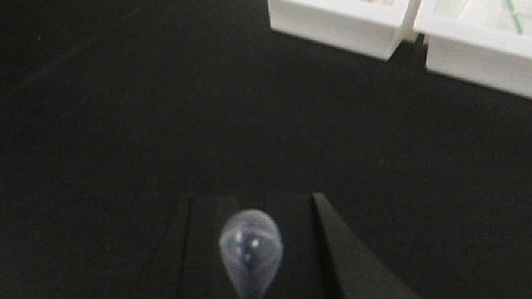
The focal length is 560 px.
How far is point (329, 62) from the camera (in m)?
0.526
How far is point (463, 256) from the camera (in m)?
0.351
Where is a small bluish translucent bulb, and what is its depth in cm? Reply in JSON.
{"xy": [250, 257], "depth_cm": 9.4}
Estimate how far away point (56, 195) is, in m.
0.403
